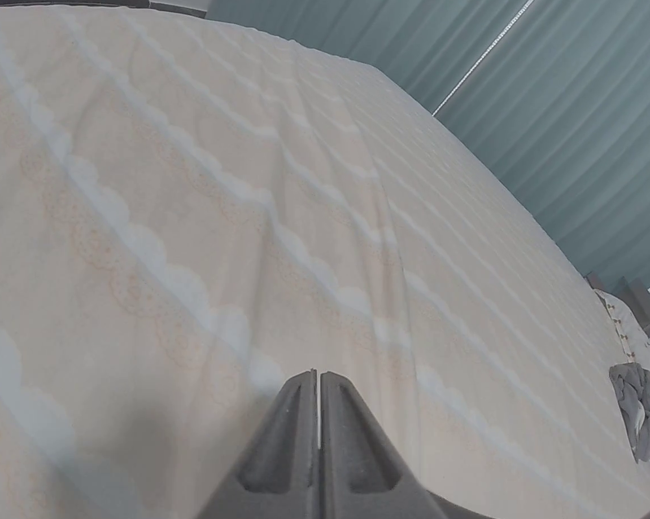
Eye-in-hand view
* **farther from lens, the surface at column 432, row 219 or the surface at column 190, row 394:** the surface at column 432, row 219
* **the surface at column 392, row 71 observed depth:** 132 centimeters
* **farther one between the surface at column 409, row 196 and the surface at column 435, row 20:** the surface at column 435, row 20
